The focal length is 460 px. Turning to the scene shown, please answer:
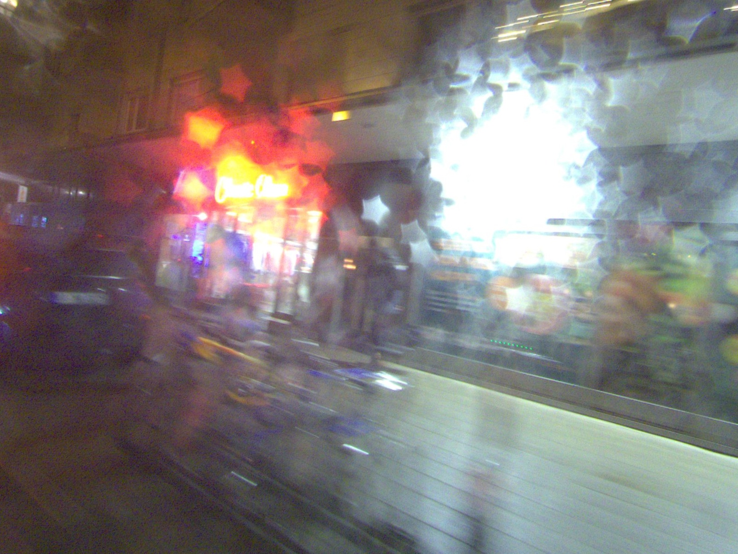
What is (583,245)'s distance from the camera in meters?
5.92

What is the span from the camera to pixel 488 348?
21.8 feet

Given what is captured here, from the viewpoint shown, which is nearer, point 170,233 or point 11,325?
point 11,325

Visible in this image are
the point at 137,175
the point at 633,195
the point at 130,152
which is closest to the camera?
the point at 633,195

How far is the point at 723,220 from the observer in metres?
4.94

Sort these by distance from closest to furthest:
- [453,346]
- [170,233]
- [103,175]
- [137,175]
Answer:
[453,346], [170,233], [137,175], [103,175]

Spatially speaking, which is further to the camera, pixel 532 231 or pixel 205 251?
pixel 205 251

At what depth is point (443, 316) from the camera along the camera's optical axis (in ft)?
23.6

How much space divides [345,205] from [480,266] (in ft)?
10.2

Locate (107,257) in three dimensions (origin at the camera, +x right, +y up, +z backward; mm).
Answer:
(-2870, 201, -5243)

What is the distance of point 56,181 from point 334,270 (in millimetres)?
16049

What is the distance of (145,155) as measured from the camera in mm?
11781

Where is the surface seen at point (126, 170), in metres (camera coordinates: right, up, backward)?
(-7.34, 3.11, -14.49)

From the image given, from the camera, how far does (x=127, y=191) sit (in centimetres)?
1505

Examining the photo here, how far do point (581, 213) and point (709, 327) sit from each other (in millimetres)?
1993

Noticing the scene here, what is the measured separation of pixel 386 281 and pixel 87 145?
9.72 meters

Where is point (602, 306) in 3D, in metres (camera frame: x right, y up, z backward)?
(3.03, -0.37, -5.69)

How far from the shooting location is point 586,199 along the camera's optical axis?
234 inches

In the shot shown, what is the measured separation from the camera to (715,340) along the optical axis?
4.88 m

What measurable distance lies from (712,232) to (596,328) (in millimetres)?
1678

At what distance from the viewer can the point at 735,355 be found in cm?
478

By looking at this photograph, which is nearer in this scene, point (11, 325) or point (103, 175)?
point (11, 325)

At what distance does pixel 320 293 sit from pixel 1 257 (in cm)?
513
